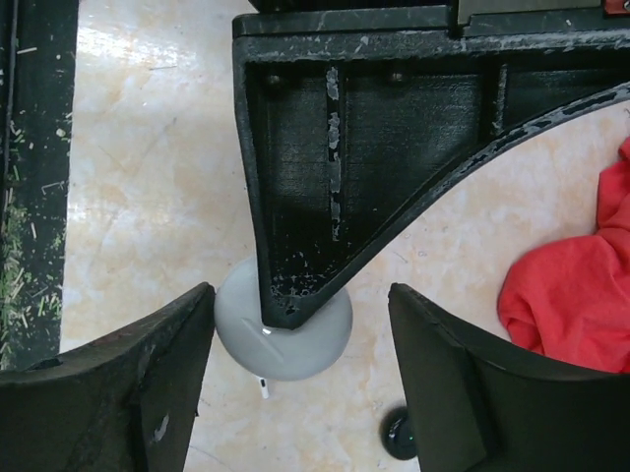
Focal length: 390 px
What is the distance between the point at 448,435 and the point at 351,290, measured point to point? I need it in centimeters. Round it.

27 centimeters

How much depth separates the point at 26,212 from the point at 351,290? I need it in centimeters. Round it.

9 centimeters

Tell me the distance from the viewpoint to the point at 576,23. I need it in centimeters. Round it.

7 centimeters

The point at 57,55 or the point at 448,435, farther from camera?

The point at 57,55

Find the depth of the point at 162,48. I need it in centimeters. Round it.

30 centimeters

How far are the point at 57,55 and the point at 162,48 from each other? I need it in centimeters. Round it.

7 centimeters

